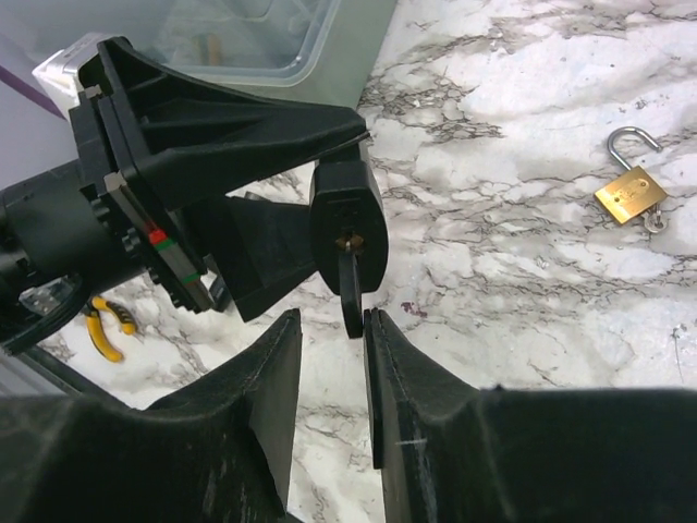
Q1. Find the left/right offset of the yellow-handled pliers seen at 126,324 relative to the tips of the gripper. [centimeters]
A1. Left: 25.5 centimeters

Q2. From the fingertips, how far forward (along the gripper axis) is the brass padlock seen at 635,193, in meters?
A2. Approximately 0.157 meters

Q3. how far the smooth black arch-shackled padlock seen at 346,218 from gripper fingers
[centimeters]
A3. Approximately 3.7 centimeters

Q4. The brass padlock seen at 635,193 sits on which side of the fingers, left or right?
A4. Right

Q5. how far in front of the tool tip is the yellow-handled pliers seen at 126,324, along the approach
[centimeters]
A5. Approximately 18.6 centimeters

